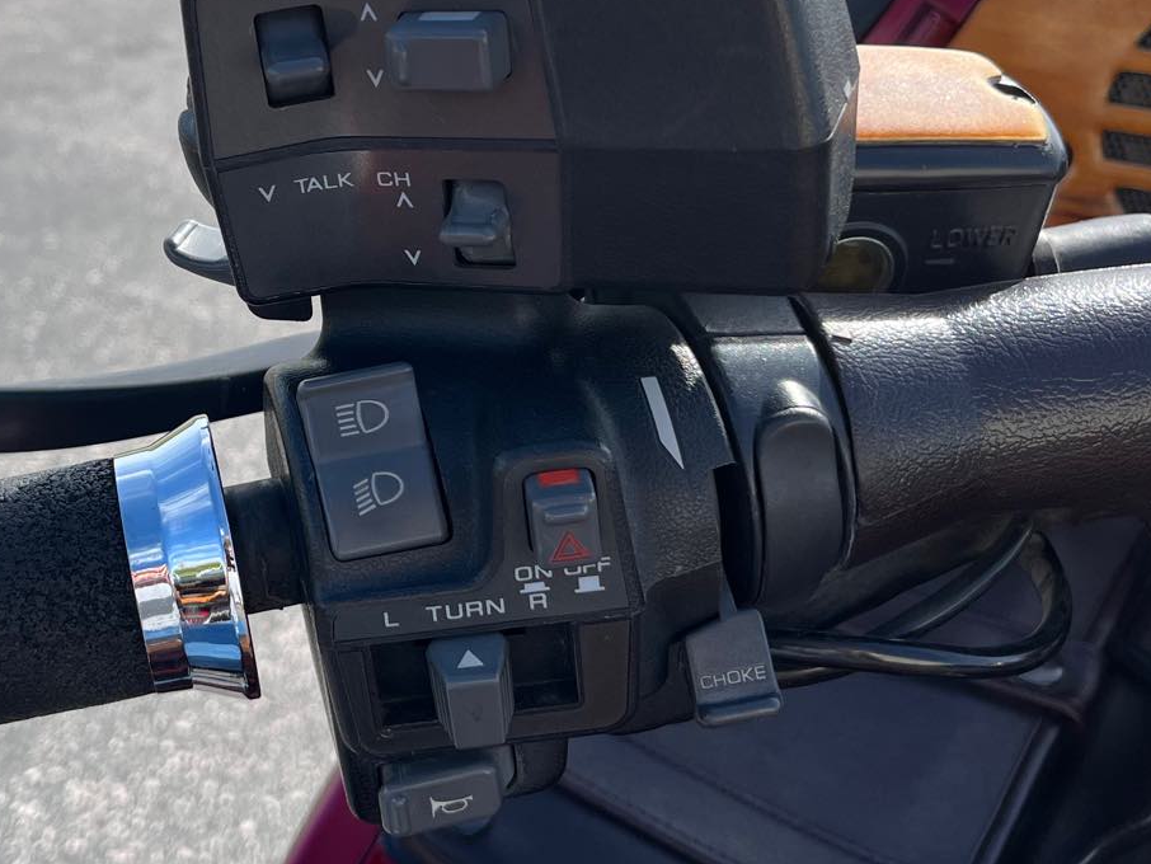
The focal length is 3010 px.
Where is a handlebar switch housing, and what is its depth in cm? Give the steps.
Pixel: (507, 530)
Opposite edges: (468, 817), (526, 300)
Size in pixels = √((526 - 468)² + (817 - 300)²) = 520 px
Physical size ≈ 7.9 cm
Depth = focal length × physical size / size in pixels = 3010 × 7.9 / 520 = 45.7 cm
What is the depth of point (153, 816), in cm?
128.6
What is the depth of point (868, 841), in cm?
64.1
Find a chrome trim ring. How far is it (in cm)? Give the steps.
Pixel: (184, 566)
Opposite edges: (163, 438), (207, 685)
Size in pixels = √((207 - 163)² + (685 - 438)²) = 251 px
Physical size ≈ 3.7 cm
Depth = focal length × physical size / size in pixels = 3010 × 3.7 / 251 = 44.4 cm
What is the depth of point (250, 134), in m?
0.455
